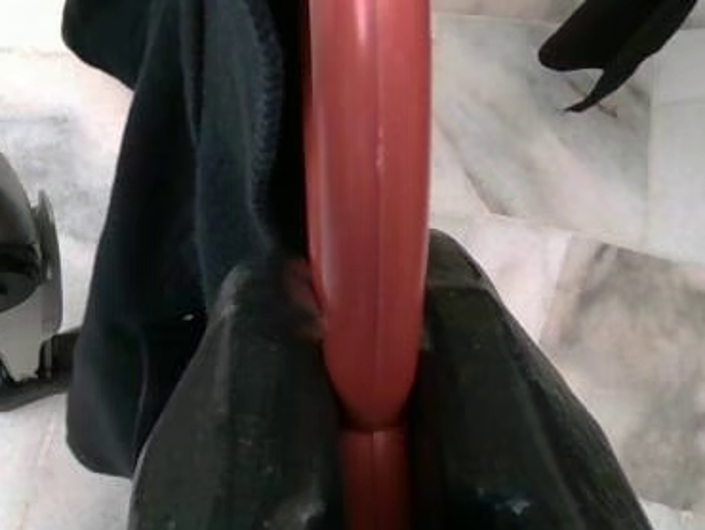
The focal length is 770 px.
1. From the camera, how far is pixel <635, 193> (millimetres)?
1046 mm
2. From the camera, how far is pixel <681, 380> (millimetres)?
958 mm
3. From the camera, how far is pixel <431, 338> (millimetres)?
66 mm
4. From the camera, how far is pixel <610, 378> (millimetres)?
945 mm
5. From the camera, how far is pixel <604, 29> (millimetres)?
866 mm
6. From the camera, how far is pixel <469, 151> (millimetres)?
1035 mm
